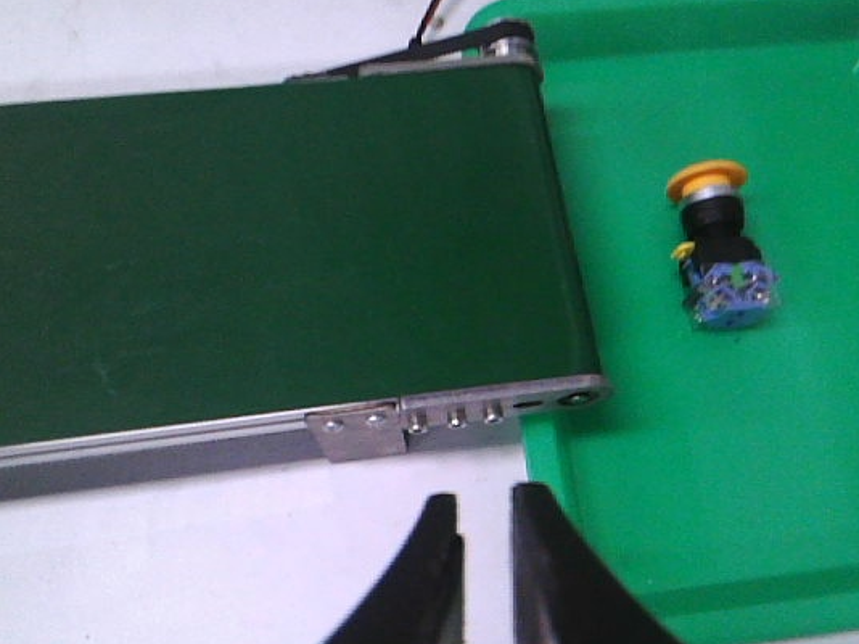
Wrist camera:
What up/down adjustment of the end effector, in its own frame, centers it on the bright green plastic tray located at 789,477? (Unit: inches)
down 4.3 in
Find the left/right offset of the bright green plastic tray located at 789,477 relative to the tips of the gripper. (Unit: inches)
right 5.1 in
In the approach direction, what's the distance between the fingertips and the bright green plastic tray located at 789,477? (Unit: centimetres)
roughly 20.6 cm
